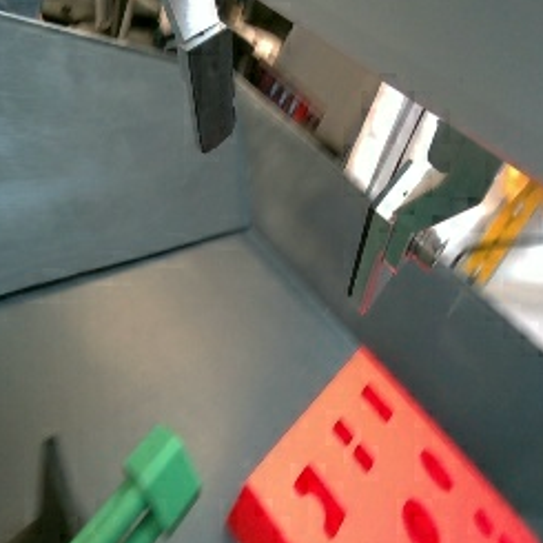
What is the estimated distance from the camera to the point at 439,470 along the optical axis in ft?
1.22

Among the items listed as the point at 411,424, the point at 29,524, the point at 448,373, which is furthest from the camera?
the point at 448,373

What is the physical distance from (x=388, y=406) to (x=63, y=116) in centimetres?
43.9

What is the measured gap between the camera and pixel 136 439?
297 mm

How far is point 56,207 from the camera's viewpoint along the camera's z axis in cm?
36.2

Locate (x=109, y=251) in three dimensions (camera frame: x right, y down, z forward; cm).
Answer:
(-19.1, -1.8, 40.4)

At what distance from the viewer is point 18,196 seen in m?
0.34

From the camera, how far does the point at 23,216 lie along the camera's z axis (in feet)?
1.10

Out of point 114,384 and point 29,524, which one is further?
point 114,384

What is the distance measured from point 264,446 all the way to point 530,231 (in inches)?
16.41

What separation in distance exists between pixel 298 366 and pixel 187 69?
1.150 feet

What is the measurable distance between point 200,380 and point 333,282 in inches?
10.33

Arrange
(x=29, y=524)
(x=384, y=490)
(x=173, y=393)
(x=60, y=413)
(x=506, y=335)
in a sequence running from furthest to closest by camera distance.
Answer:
(x=506, y=335), (x=173, y=393), (x=384, y=490), (x=60, y=413), (x=29, y=524)

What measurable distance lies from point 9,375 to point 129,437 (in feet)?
0.35

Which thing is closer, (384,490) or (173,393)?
(384,490)

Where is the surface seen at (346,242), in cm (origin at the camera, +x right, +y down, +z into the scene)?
(11.6, -3.3, 53.8)

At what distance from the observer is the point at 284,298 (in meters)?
0.53

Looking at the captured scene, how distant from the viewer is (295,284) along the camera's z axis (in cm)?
56.7

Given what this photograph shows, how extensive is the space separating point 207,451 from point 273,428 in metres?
0.08

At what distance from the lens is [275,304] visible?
50.8 centimetres

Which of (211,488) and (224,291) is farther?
(224,291)

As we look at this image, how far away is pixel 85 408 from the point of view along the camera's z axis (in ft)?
0.96

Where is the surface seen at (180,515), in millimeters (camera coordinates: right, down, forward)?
(-51, 102, 192)
